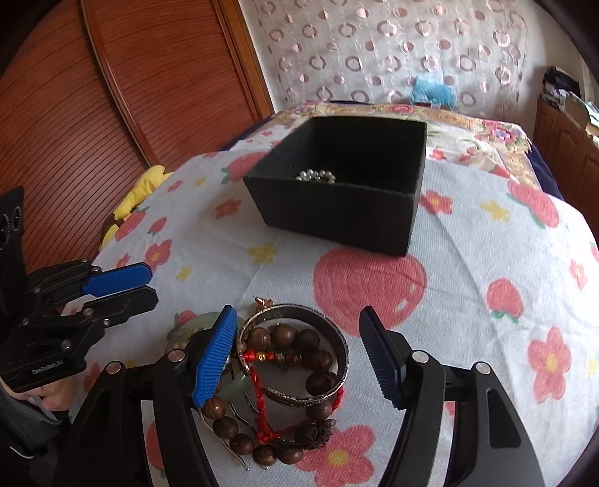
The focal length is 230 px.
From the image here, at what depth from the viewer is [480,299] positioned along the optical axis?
0.117 meters

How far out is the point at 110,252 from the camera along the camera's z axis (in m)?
0.280

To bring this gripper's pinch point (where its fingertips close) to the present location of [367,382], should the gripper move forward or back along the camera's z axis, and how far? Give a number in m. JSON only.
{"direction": "back", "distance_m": 0.019}

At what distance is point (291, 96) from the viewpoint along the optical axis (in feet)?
6.071

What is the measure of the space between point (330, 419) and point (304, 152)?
0.231m

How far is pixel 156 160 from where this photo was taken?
2.455 feet

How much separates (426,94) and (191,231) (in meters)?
1.945

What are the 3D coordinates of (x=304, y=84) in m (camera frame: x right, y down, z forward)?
(0.053, -1.537, 1.710)

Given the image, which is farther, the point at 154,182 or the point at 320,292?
the point at 154,182

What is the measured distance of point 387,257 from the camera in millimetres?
158

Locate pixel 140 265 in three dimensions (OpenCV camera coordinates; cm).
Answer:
(-11.6, 1.0, 14.2)

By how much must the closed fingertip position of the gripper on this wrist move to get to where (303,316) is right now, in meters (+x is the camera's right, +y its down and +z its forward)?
(0.002, 0.001, 0.005)

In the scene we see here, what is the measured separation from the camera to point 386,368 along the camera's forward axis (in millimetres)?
75

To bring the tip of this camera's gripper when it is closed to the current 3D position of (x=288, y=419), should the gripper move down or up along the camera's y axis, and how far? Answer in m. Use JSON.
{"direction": "down", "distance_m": 0.058}

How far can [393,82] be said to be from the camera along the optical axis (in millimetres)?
1369

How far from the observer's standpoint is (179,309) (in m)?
0.175

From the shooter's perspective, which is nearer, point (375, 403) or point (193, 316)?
point (375, 403)

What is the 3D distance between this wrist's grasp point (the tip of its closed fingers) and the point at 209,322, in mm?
64

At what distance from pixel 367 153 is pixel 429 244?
0.119 metres

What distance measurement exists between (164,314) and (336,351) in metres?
0.151

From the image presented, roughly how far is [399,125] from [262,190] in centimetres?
14.5

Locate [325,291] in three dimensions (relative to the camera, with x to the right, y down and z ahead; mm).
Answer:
(19, 26, 154)

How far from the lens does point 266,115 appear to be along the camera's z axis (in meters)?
1.290

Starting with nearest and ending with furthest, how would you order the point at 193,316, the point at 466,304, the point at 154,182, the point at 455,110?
1. the point at 466,304
2. the point at 193,316
3. the point at 154,182
4. the point at 455,110

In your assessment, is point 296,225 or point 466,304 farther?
point 296,225

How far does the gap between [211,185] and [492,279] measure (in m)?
0.337

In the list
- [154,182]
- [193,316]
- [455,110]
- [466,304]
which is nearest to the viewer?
[466,304]
